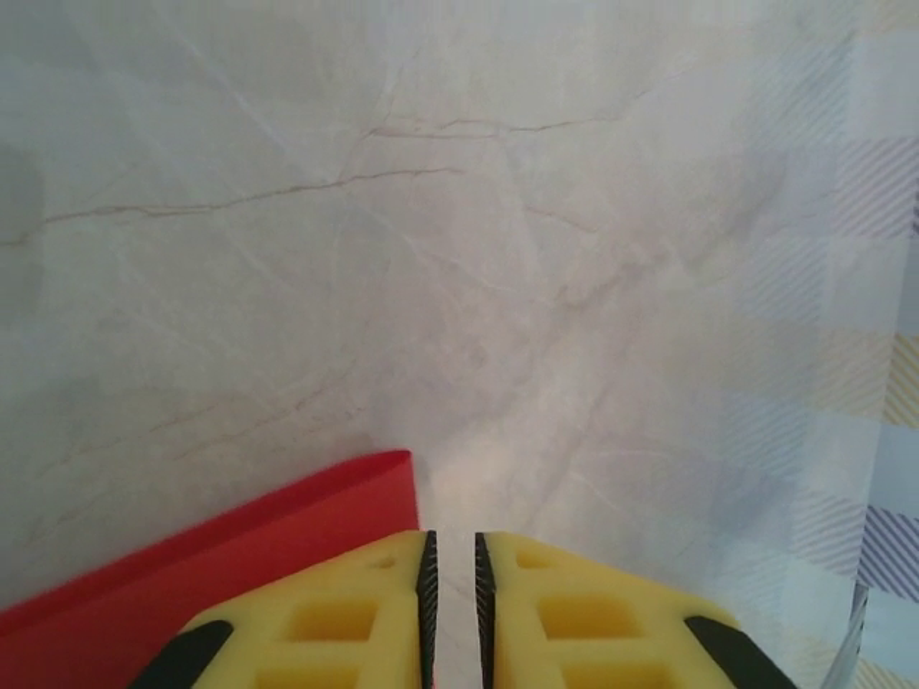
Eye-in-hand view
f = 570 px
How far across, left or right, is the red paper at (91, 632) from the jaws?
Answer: 4.5 centimeters to the left, approximately.
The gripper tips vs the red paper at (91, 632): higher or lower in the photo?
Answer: In the photo, the gripper tips appear higher than the red paper at (91, 632).
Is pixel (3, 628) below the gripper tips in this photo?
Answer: Yes.
